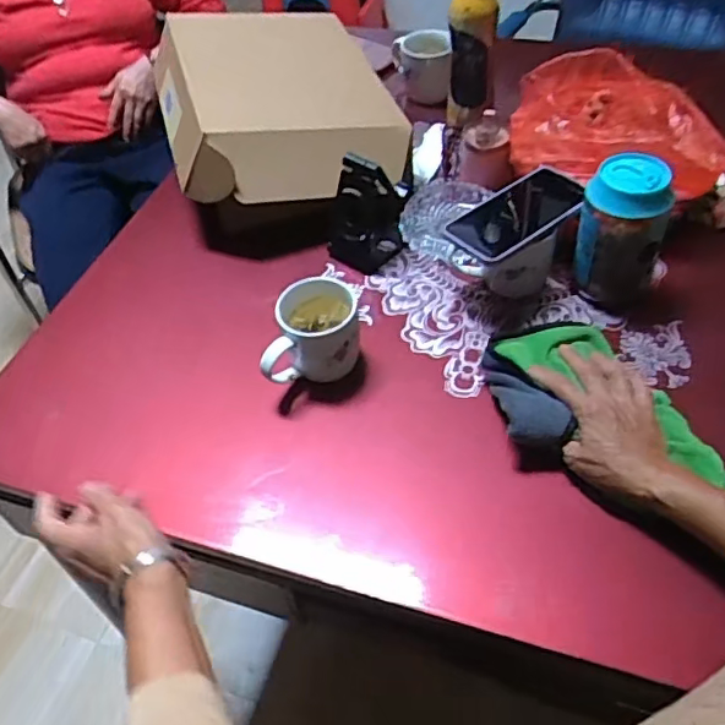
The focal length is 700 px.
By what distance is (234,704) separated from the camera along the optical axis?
4.246 feet

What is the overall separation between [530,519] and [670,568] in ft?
0.375

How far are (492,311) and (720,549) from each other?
1.101ft

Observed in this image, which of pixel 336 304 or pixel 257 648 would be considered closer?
pixel 336 304

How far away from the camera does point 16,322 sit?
202.5 centimetres

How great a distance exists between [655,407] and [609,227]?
0.211 metres

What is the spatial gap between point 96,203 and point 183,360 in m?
0.810

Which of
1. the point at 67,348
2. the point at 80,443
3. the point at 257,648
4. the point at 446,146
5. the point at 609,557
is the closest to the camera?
the point at 609,557

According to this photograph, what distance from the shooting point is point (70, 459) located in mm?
666

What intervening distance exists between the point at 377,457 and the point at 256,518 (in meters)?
0.127

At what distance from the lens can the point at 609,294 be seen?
0.744 meters

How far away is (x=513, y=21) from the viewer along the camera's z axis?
1.434m

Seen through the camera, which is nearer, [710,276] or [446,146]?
[710,276]

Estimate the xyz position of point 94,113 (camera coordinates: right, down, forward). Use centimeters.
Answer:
(-51.6, -48.1, 134.3)

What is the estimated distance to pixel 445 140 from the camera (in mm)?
971

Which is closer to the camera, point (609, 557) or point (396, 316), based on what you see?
point (609, 557)

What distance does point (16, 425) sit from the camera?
694 millimetres

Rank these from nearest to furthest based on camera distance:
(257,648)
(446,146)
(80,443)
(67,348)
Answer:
(80,443)
(67,348)
(446,146)
(257,648)

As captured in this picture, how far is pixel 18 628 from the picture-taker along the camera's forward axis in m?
1.363

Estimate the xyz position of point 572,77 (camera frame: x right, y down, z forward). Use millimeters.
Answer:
(261, -353, 864)

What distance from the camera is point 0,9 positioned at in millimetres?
1306

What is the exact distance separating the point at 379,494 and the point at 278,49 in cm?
72.1

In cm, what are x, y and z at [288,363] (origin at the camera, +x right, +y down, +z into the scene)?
(-7.4, 0.1, 69.5)
